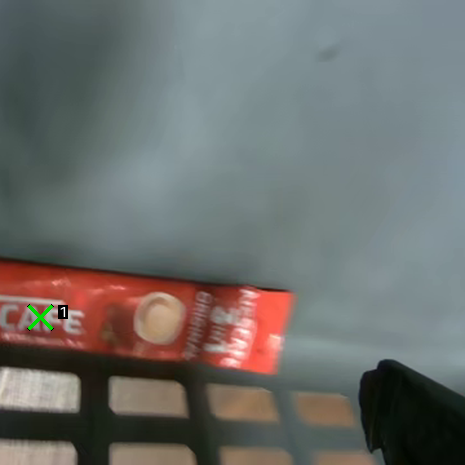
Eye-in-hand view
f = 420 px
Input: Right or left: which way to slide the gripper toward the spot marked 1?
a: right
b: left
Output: b
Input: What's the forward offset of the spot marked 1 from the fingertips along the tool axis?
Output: 34 millimeters
